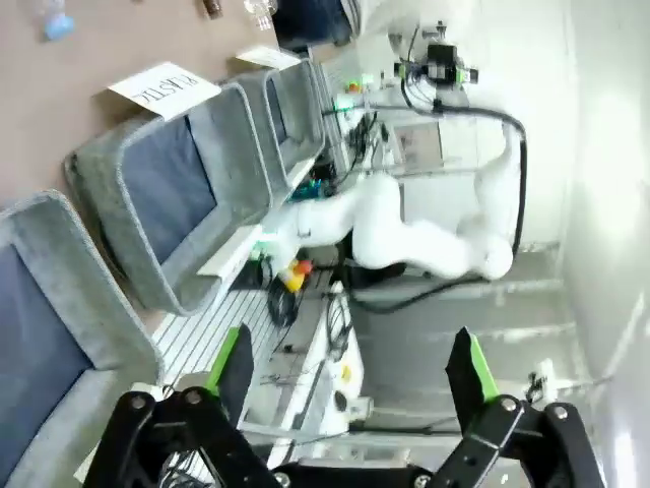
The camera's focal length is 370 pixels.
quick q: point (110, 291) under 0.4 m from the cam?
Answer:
yes
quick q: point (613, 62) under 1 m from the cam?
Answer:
no
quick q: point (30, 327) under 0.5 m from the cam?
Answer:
yes
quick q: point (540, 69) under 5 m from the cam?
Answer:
yes
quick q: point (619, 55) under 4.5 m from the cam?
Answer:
yes
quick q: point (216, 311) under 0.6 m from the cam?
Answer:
no
